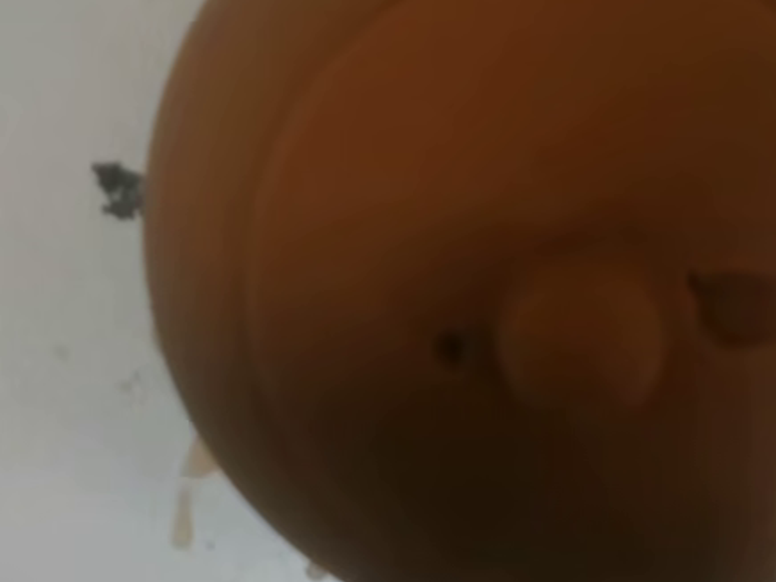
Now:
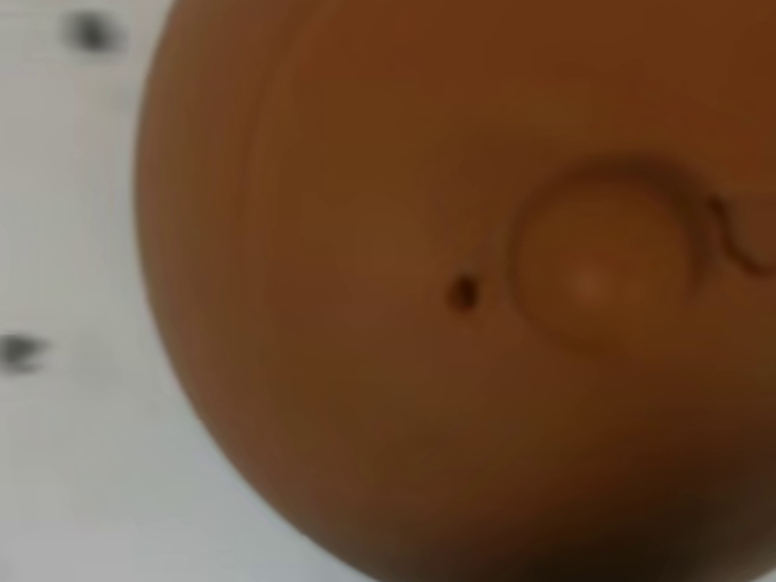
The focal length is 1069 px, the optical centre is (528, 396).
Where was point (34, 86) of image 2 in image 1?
out of view
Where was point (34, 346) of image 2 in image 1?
out of view
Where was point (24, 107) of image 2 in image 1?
out of view
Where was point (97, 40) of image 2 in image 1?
out of view
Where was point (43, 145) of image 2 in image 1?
out of view
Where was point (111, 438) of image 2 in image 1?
out of view
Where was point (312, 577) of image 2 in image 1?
out of view
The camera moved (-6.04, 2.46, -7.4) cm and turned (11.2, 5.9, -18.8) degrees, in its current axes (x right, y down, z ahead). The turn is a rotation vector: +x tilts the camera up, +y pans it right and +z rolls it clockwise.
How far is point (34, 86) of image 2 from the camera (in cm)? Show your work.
Match in image 1: out of view, so can't triangulate
Depth ≈ 23.1 cm
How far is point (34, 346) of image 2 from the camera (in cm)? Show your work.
Match in image 1: out of view, so can't triangulate
Depth ≈ 23.5 cm
